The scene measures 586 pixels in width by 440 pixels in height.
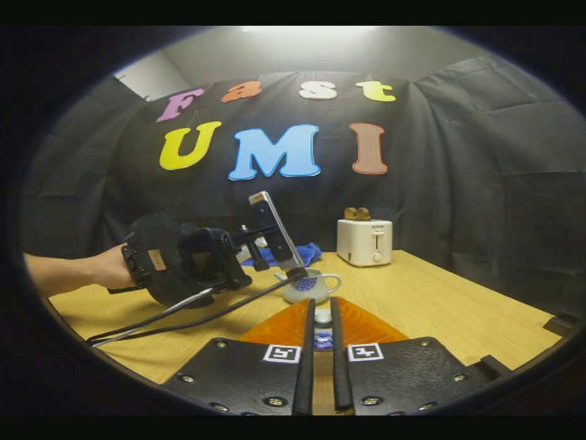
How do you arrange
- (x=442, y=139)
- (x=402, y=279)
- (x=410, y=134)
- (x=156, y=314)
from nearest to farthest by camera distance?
(x=156, y=314) < (x=402, y=279) < (x=442, y=139) < (x=410, y=134)

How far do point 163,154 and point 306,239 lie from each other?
33.09 inches

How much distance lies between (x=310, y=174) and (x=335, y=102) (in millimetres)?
438

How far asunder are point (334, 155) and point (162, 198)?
0.802 metres

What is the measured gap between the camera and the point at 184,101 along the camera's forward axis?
825 mm

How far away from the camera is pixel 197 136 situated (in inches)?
31.32

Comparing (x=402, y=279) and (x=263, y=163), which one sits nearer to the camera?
(x=402, y=279)

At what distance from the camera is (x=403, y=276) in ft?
1.364

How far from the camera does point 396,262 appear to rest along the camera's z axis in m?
0.547

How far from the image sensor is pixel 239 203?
772 mm

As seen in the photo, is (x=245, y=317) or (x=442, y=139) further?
(x=442, y=139)

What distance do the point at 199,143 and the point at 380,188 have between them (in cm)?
82.6

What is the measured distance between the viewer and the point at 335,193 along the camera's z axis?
74.2 centimetres

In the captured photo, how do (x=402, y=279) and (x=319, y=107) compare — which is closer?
(x=402, y=279)

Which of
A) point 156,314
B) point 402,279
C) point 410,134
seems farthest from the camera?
point 410,134

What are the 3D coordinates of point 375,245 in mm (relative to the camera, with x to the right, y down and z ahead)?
(224, 78, 509)

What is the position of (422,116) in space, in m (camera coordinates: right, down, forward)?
(0.574, -0.550, 0.657)

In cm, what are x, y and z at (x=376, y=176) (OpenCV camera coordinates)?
(32.9, -20.1, 72.9)

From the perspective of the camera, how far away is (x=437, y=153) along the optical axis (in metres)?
0.607

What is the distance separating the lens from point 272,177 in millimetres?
756

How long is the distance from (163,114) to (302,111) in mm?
817

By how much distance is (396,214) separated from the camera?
0.723 metres

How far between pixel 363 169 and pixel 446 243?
1.491ft
